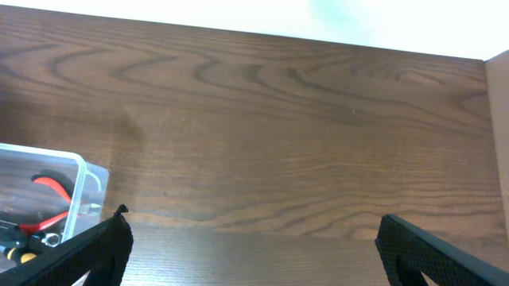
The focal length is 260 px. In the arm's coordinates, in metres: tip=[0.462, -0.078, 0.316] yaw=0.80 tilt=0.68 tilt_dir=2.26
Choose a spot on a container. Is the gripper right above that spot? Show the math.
Container: pixel (33, 202)
Going straight down, the gripper lands at: (234, 213)
Gap right in the image: about -0.307 m
Gap up in the image: about 0.013 m
Image right, in the arm's axes = (cos(yaw), sin(yaw)) = (cos(0.80), sin(0.80)) = (0.697, 0.717)
Image up, in the arm's axes = (-sin(yaw), cos(yaw)) = (-0.717, 0.697)
Move = gap right * image right + gap up * image up = -0.307 * (0.697, 0.717) + 0.013 * (-0.717, 0.697) = (-0.223, -0.211) m
New position = tip + move = (0.462, -0.078) + (-0.223, -0.211) = (0.239, -0.289) m
Distance to move = sqrt((-0.223)^2 + (-0.211)^2) = 0.307 m
Lined up (within 0.02 m)? 0.307 >= 0.02, so no
